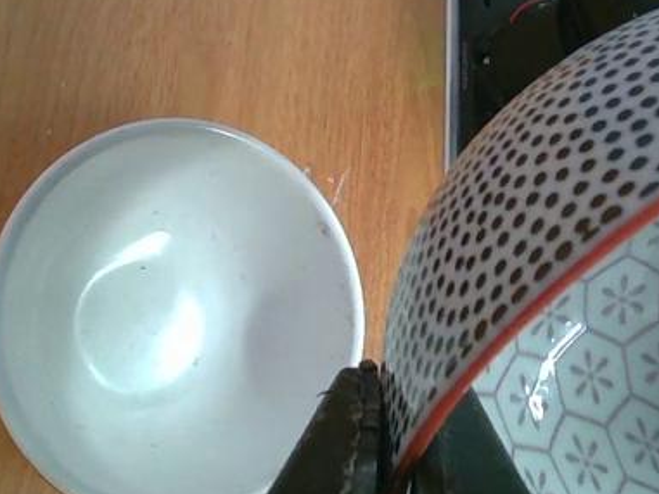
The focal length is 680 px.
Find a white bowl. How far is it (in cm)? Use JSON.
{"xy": [170, 308], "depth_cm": 24.0}
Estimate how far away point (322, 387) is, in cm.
22.7
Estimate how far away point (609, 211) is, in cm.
6.3
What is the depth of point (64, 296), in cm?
21.1
